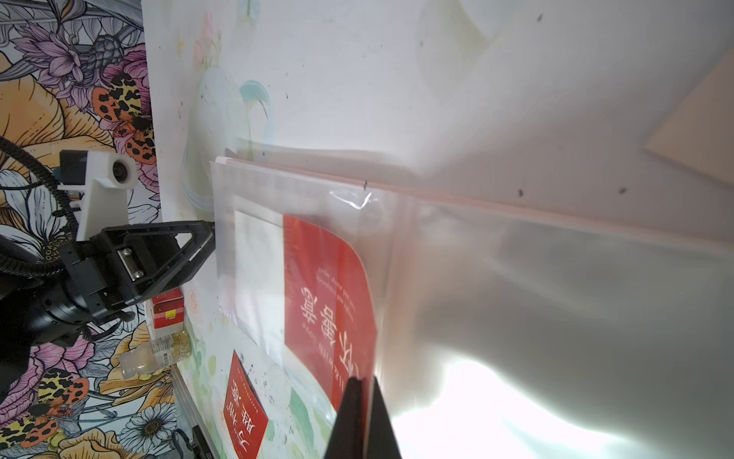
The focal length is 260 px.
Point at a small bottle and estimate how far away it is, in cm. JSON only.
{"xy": [155, 353], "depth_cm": 44.4}
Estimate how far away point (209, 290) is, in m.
0.362
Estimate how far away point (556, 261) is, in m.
0.087
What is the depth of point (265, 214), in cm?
19.5
